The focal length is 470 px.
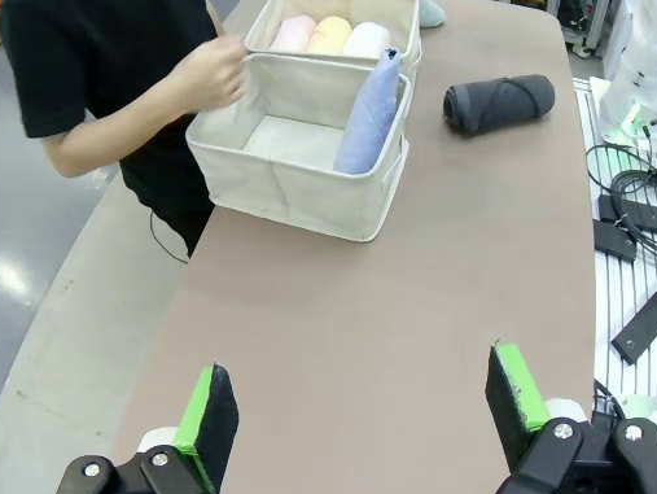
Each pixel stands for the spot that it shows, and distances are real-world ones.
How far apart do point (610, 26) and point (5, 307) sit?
335.1cm

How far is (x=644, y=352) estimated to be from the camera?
68.5cm

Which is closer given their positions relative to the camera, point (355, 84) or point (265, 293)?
point (265, 293)

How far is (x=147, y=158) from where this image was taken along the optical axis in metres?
0.816

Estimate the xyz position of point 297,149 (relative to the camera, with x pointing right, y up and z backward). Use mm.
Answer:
(-52, 163, -777)

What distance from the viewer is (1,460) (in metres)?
1.306

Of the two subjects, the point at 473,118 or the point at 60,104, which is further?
the point at 473,118

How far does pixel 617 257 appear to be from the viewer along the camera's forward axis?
0.786m

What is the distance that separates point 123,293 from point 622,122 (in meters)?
1.705

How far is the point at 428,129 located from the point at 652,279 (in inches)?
20.79

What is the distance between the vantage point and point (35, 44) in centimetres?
51.6

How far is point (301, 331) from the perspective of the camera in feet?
2.017

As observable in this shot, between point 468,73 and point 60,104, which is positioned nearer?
point 60,104

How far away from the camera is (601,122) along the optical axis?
968 mm

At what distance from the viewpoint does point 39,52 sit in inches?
20.62

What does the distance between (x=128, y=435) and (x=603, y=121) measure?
3.777ft

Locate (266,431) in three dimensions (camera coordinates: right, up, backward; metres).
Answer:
(-0.075, -0.228, -0.547)
